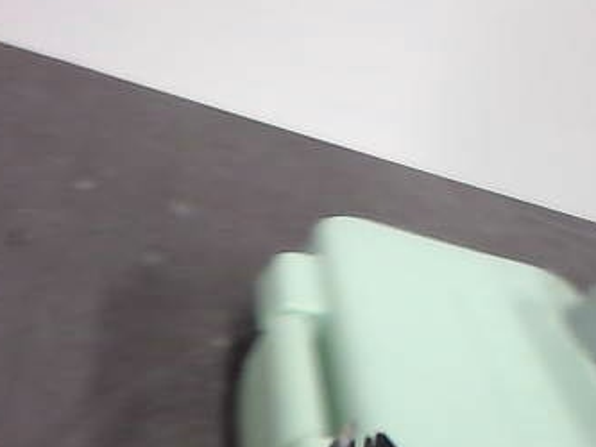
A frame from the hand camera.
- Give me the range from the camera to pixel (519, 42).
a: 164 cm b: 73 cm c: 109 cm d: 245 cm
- b: 73 cm
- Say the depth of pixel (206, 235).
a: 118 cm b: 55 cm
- b: 55 cm
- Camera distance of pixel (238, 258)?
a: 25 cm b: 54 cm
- b: 54 cm
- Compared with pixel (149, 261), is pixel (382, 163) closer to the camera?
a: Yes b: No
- b: No
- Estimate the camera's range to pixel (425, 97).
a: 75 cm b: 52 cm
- a: 75 cm
